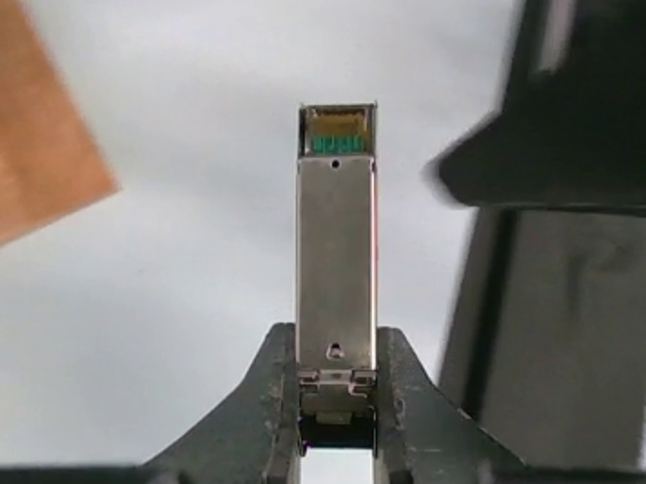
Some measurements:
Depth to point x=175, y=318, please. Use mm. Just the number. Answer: 422
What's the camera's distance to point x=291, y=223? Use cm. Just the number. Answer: 44.6
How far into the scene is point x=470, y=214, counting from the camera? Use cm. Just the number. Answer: 47.0
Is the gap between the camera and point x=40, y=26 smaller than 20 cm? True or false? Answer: false
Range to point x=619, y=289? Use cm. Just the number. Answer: 47.6
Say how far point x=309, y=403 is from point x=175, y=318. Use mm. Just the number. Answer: 317
